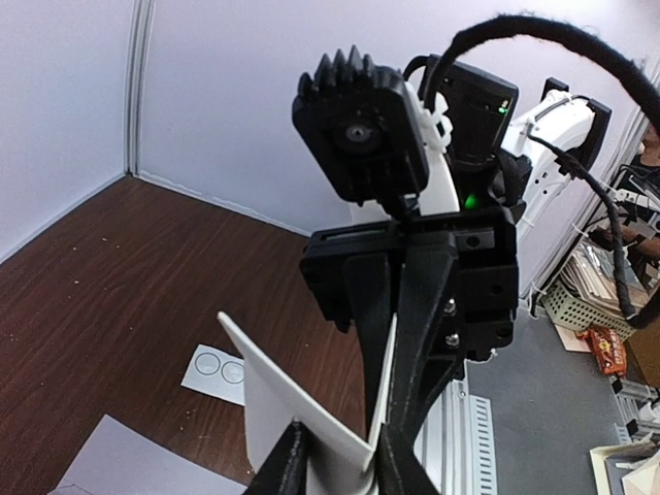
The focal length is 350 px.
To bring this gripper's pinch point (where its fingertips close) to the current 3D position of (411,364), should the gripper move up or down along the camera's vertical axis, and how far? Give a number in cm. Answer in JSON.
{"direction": "up", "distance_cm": 1.7}

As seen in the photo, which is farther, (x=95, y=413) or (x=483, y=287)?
(x=95, y=413)

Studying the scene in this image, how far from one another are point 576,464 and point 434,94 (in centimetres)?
60.5

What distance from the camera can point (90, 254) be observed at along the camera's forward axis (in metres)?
0.48

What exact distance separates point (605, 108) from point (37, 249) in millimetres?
875

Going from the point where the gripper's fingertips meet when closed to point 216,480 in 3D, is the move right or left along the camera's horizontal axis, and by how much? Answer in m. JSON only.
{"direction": "left", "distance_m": 0.131}

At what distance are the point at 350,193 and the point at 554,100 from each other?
1.178 feet

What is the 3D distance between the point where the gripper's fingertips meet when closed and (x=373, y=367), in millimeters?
29

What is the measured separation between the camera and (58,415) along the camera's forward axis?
0.28 m

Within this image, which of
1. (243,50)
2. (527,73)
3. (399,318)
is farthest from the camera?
(243,50)

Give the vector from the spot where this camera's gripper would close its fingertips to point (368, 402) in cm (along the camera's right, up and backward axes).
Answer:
(0.9, 0.5, -1.6)

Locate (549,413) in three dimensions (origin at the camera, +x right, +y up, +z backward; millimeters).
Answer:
(362, -267, -484)

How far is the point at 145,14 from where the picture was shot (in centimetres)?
52.9

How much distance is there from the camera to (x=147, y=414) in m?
0.33

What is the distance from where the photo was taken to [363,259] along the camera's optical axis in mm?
146

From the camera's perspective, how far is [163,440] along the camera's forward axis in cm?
31.4

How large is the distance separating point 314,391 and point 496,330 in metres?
0.33

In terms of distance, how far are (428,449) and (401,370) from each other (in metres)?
0.36

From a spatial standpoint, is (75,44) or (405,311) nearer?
(405,311)

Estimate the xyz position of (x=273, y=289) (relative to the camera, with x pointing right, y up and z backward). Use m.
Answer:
(-0.106, -0.051, -0.555)

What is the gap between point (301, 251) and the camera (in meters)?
0.66

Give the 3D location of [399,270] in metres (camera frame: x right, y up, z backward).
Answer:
(0.025, -0.005, -0.144)

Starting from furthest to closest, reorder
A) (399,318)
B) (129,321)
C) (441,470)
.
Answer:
1. (129,321)
2. (441,470)
3. (399,318)

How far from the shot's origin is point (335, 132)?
10.4cm

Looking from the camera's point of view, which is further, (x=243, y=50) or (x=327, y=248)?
(x=243, y=50)

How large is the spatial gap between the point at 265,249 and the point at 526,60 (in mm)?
593

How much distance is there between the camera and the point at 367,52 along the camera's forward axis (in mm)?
540
